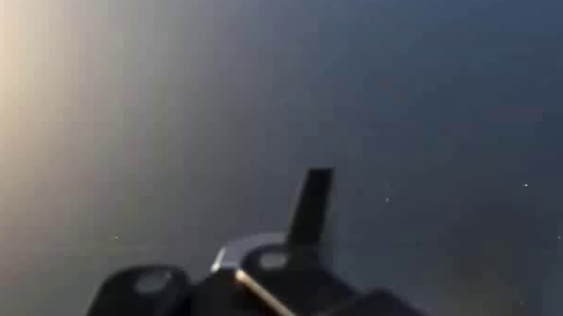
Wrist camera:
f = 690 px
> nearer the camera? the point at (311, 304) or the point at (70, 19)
the point at (311, 304)
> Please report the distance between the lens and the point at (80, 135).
~23.4in
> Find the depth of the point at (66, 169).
~23.9in
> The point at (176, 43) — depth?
~21.9in
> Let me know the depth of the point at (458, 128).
~21.6in
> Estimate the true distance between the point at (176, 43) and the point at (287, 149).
~4.8in
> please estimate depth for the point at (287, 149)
~22.6in
